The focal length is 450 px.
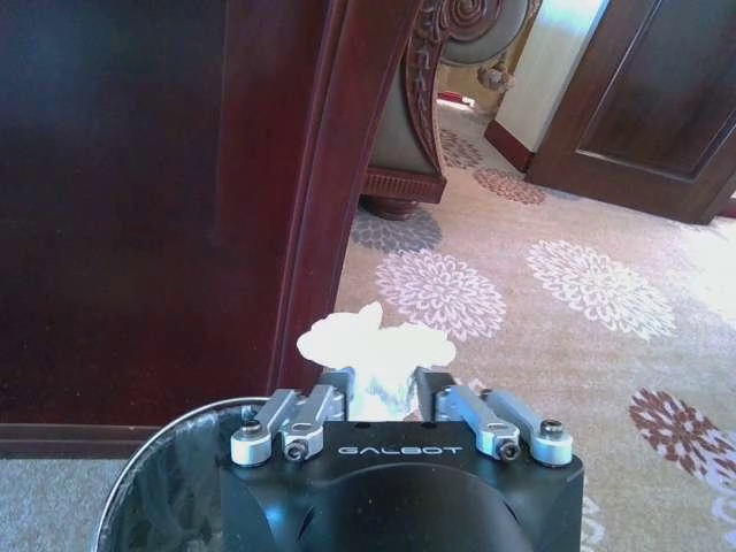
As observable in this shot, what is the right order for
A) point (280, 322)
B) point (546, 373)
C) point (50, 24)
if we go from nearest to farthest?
point (50, 24) < point (280, 322) < point (546, 373)

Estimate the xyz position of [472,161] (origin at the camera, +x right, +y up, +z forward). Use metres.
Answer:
(0.456, 0.494, 1.889)

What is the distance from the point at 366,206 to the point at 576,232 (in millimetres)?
774

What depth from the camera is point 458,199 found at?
5.071ft

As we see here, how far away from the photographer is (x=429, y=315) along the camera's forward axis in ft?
3.261

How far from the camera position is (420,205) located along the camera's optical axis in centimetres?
143.5

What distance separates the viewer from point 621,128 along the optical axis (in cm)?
172.3

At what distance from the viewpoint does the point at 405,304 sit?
3.308ft

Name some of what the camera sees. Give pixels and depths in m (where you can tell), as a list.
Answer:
- table leg [335, 174]: 0.443 m
- crumpled white paper wad [375, 351]

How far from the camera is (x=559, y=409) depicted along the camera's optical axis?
859 millimetres

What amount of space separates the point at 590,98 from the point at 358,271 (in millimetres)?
1245

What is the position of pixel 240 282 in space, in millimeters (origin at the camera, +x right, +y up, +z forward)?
(-135, -4, 496)

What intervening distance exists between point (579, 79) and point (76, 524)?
1.889 meters

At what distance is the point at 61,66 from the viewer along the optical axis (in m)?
0.353

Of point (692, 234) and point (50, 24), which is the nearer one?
point (50, 24)

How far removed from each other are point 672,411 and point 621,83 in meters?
1.250

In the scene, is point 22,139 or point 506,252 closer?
point 22,139

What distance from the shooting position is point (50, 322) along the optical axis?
471 mm
